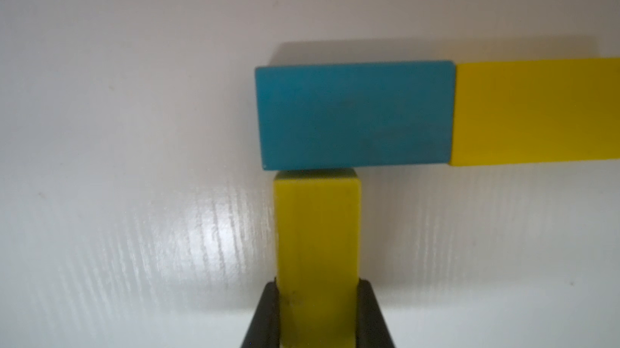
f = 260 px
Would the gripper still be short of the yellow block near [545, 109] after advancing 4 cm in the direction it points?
no

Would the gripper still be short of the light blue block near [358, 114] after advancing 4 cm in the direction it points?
no

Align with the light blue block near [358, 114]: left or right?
right

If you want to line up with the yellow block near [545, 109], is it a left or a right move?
right

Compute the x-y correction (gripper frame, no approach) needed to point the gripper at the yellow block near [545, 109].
right 7.4 cm, then up 6.4 cm

